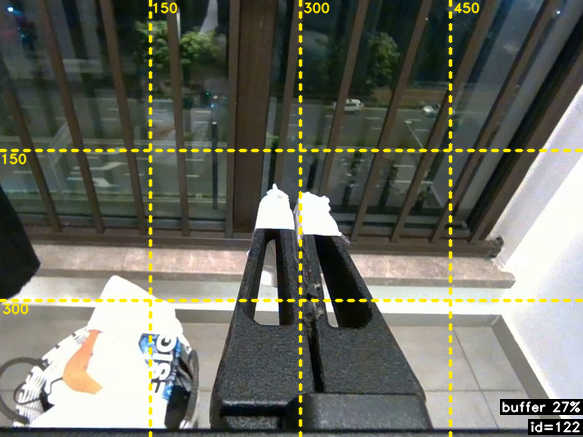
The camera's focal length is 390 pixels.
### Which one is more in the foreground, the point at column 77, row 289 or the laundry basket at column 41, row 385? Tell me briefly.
The laundry basket at column 41, row 385, it seems.

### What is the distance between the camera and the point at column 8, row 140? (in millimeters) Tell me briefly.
The camera is 910mm from the point at column 8, row 140.

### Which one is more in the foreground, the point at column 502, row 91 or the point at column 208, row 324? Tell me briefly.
Going with the point at column 502, row 91.

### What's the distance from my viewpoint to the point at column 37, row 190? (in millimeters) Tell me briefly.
I'd estimate 1023mm.

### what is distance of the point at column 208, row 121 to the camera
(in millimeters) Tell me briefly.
Somewhere near 933mm.

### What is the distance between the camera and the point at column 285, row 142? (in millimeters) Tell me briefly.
The point at column 285, row 142 sits about 956mm away.

